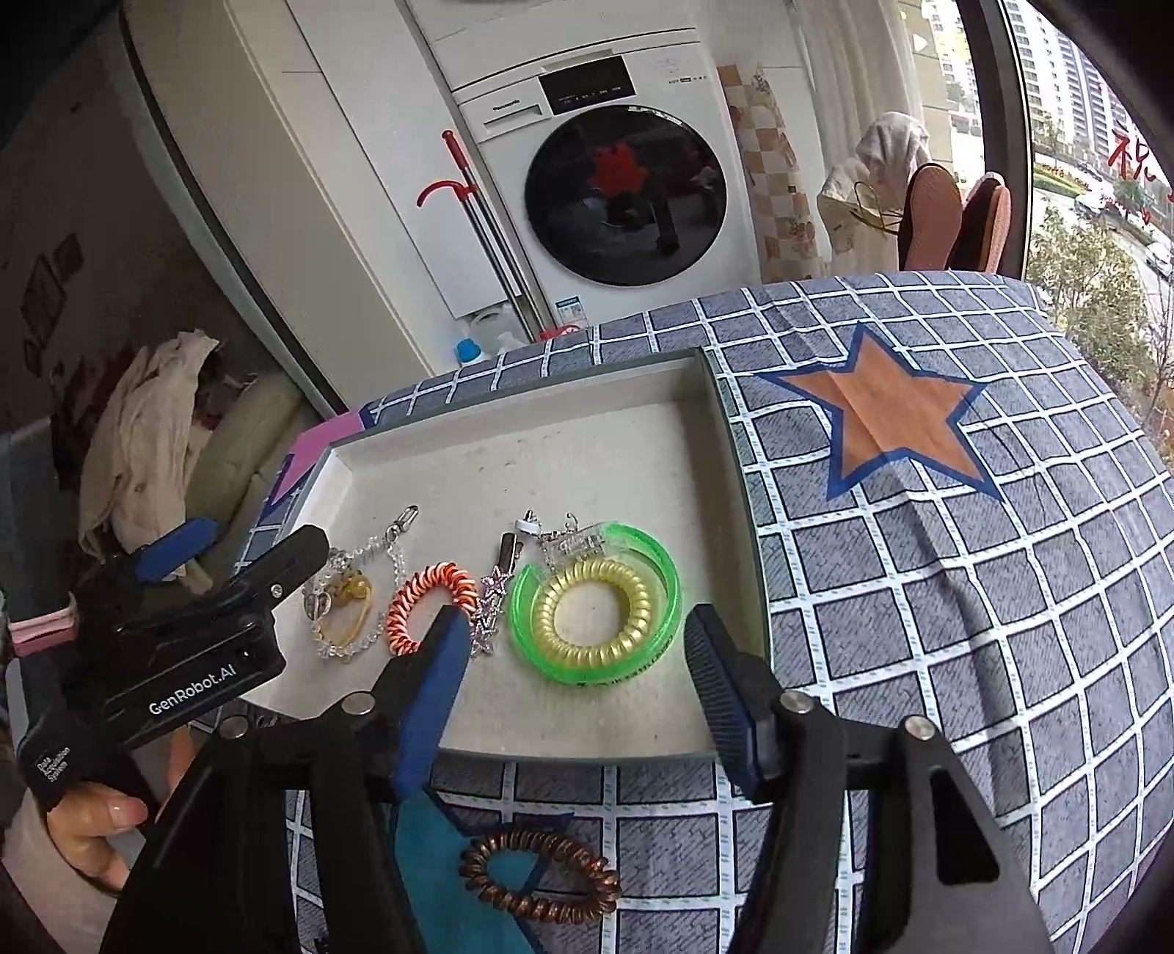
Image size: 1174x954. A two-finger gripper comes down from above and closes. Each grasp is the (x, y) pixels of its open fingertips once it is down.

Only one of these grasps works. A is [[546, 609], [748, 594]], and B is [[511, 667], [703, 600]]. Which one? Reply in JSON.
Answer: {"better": "B", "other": "finger_hits_object"}

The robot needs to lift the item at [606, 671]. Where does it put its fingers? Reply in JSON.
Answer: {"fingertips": [[513, 664], [682, 553]]}

